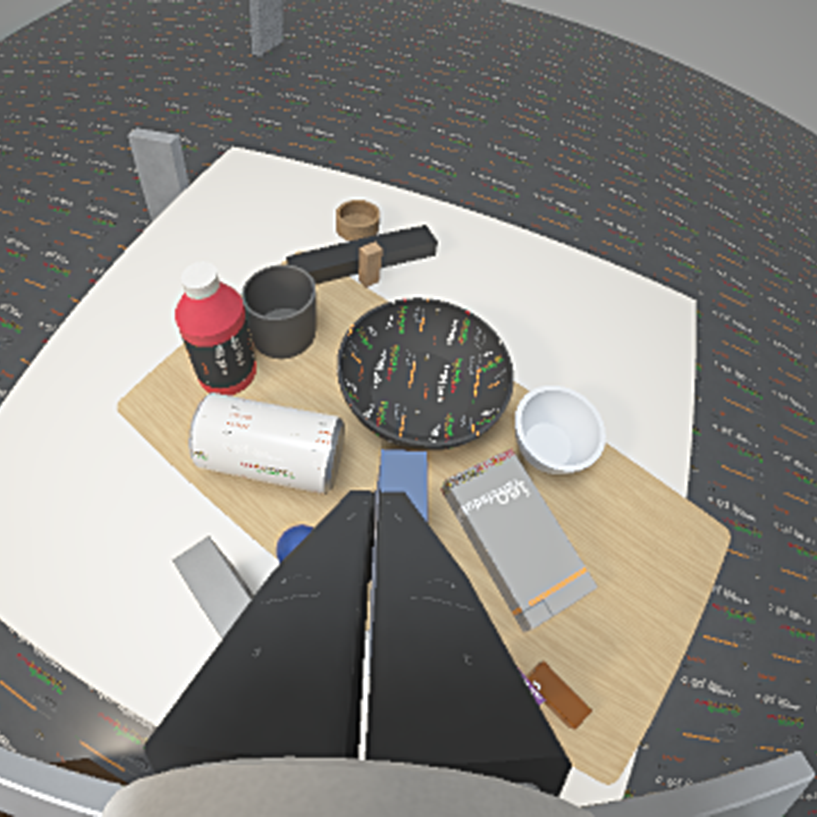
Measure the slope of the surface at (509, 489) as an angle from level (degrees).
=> 0 degrees
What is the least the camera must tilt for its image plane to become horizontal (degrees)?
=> 31 degrees
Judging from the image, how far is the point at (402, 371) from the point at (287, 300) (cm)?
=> 14.6 cm
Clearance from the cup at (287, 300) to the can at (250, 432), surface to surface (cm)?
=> 7.3 cm
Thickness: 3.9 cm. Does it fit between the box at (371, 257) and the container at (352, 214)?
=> yes
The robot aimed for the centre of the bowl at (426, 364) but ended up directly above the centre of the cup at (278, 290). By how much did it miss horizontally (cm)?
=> 15.7 cm
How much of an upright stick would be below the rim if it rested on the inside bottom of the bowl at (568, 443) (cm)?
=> 3.8 cm
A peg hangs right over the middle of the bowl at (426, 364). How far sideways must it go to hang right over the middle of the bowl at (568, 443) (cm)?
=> 13.3 cm
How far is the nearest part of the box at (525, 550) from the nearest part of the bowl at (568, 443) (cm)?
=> 0.6 cm
